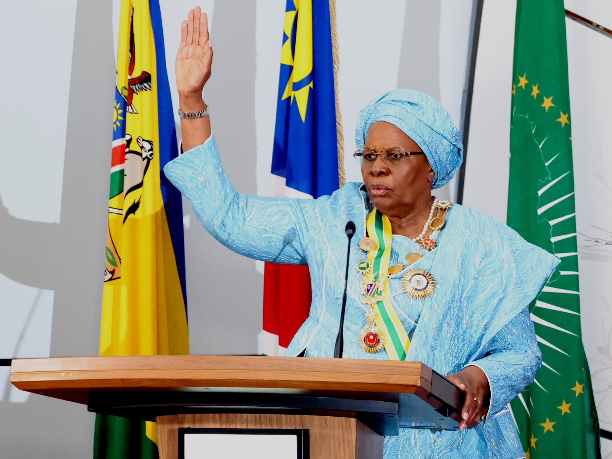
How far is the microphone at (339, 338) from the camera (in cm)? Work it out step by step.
Edge pixels: (351, 221), (339, 358)
Actual size across the view ≈ 24.3 cm
Size in the image = √((351 - 339)² + (358 - 221)²) = 138 px
Focal length ≈ 3100 px
Distance from the camera = focal length · actual size / size in the image = 3100 · 24.3 / 138 = 545.9 cm
